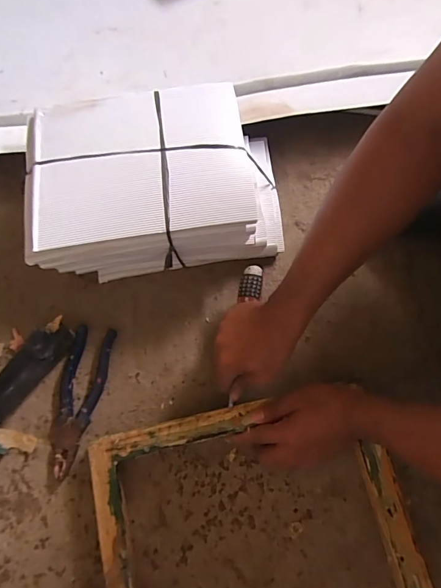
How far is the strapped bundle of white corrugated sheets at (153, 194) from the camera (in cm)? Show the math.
Edge pixels: (24, 183), (275, 183)
Physical size across the line of sight ≈ 36.3 cm
Size in the image = 275 - 24 = 251 px
Focal length ≈ 400 px
Distance from the camera = focal length * physical size / size in the image = 400 * 36.3 / 251 = 57.8 cm
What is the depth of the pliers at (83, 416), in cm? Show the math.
Edge pixels: (116, 329), (53, 477)
Physical size across the line of sight ≈ 22.0 cm
Size in the image = sqrt((116 - 53)^2 + (477 - 329)^2) = 161 px
Distance from the camera = focal length * physical size / size in the image = 400 * 22.0 / 161 = 54.7 cm
